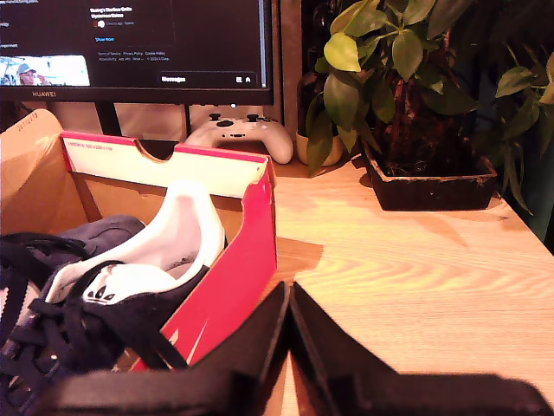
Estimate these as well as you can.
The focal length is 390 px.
How much more distant than the spot at (517, 314) is the spot at (62, 46)? Roughly is fine. 6 in
How much more distant than the spot at (265, 327) is the spot at (466, 211)? Roughly is fine. 14 in
nearer the camera? the spot at (415, 91) or the spot at (289, 177) The spot at (415, 91)
what is distance of the spot at (486, 139) to the camera
Roughly is fine. 18 in
